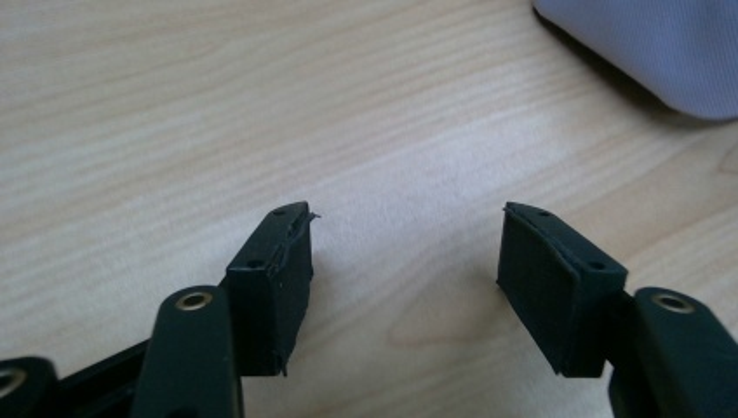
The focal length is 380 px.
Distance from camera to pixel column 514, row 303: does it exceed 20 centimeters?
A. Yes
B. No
B

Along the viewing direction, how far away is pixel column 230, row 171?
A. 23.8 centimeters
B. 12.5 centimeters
B

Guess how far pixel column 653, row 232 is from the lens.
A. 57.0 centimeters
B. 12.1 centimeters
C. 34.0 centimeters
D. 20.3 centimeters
B

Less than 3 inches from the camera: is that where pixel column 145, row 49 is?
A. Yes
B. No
B

